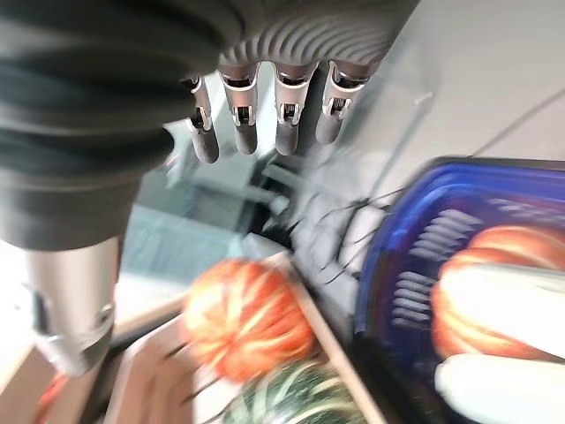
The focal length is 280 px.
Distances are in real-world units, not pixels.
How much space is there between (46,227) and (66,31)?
0.114 feet

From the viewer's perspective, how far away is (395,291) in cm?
47.4

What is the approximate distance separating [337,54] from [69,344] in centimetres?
11.0

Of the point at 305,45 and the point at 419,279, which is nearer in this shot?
the point at 305,45

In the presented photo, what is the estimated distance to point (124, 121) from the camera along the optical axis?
52mm

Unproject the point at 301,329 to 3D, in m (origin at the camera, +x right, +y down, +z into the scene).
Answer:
(0.054, 0.169, 0.455)

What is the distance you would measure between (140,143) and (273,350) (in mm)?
437

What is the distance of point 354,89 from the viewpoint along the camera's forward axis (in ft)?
0.424

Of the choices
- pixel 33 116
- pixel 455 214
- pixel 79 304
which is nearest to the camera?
pixel 33 116

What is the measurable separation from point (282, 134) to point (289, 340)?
358 mm

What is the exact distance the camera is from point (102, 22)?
0.040 m

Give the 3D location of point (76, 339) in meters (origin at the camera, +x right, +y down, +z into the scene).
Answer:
(-0.049, 0.030, 0.074)

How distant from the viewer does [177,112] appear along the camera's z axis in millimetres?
63

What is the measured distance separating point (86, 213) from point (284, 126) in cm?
13.5

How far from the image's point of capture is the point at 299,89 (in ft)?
0.446

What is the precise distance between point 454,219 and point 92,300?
46.7 cm

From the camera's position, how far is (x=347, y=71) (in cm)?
11.2

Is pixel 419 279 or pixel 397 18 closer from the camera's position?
pixel 397 18

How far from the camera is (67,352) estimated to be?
0.075 metres

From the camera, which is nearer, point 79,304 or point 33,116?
point 33,116

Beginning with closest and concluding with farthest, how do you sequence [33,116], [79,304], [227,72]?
1. [33,116]
2. [79,304]
3. [227,72]

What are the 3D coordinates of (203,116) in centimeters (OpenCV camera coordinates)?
(-3.4, -5.8, 15.1)

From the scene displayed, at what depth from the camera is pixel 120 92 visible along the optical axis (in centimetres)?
4.8
